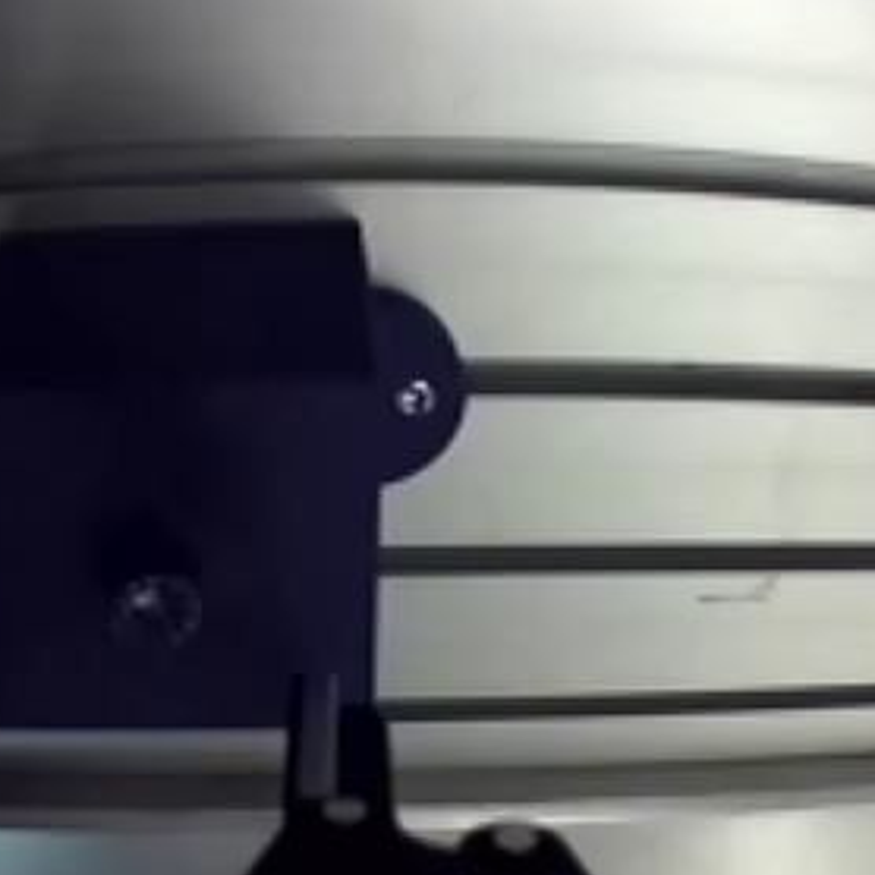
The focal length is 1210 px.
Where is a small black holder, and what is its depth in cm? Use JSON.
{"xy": [187, 388], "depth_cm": 18.5}
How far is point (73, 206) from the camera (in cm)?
23.3
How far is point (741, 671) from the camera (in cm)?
31.6
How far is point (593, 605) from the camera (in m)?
0.301
